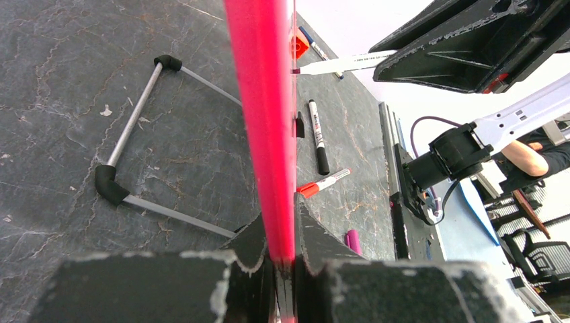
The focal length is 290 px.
### For which would a laser rangefinder at the camera measure a longer light flight time: the marker pen seen at column 313, row 188 or the white marker seen at column 365, row 60?
(a) the marker pen
(b) the white marker
a

### If the white marker seen at column 365, row 60 and the marker pen seen at column 313, row 188 were lined up directly in front of the lens without changing how far each is from it, which would stay fully visible, the white marker seen at column 365, row 60 or the marker pen seen at column 313, row 188?
(a) the marker pen
(b) the white marker
b

